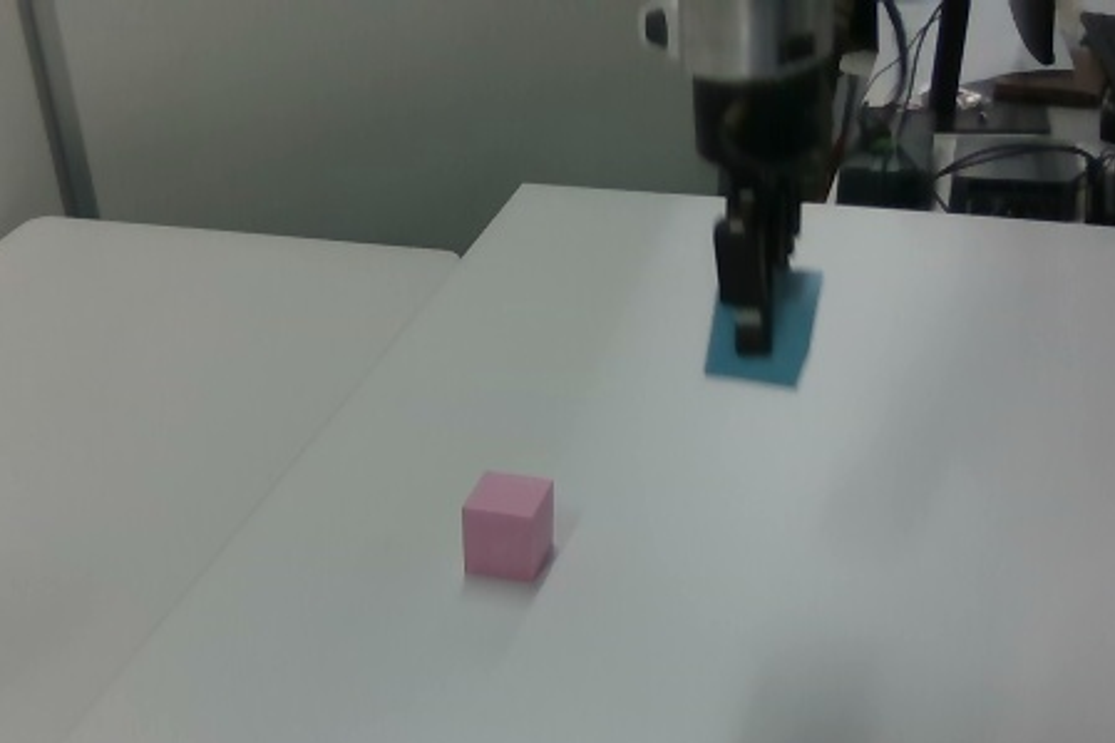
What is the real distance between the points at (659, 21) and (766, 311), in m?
0.188
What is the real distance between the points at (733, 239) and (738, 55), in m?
0.103
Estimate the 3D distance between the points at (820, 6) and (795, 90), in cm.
4.7
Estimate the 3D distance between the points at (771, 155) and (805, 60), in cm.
5.6
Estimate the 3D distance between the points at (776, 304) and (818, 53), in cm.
18.5
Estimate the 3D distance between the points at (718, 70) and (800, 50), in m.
0.047
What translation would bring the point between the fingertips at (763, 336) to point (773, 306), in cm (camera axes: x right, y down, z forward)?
1.0, -2.2, 1.5
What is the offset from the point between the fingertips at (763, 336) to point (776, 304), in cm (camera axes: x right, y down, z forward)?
1.1, -2.4, 1.3
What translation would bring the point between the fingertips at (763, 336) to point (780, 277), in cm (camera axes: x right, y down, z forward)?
1.2, -3.9, 0.1
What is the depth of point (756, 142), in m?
0.888
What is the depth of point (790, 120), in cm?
88.2
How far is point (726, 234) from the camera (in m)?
0.895
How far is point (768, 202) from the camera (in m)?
0.916
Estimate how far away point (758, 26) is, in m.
0.844
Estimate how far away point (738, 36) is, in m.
0.850
